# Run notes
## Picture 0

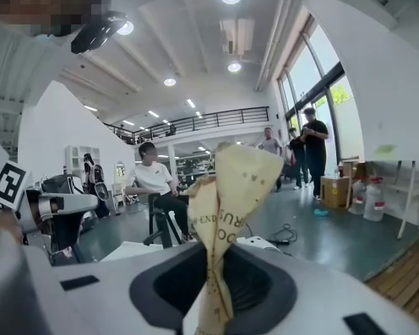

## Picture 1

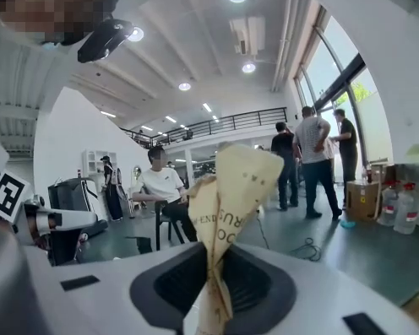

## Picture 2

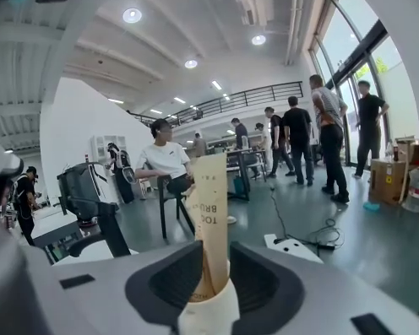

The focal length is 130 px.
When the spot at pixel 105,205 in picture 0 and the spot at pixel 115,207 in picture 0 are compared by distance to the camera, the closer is the spot at pixel 105,205 in picture 0.
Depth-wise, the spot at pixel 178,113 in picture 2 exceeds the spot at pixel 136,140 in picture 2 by 325 cm.
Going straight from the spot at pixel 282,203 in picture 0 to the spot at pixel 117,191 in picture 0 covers 476 cm.
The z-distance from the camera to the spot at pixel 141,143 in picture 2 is 442 cm.
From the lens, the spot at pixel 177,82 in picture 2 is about 664 cm away.
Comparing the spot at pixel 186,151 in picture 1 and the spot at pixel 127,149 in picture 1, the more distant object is the spot at pixel 186,151 in picture 1.
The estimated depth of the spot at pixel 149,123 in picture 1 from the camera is 827 cm.
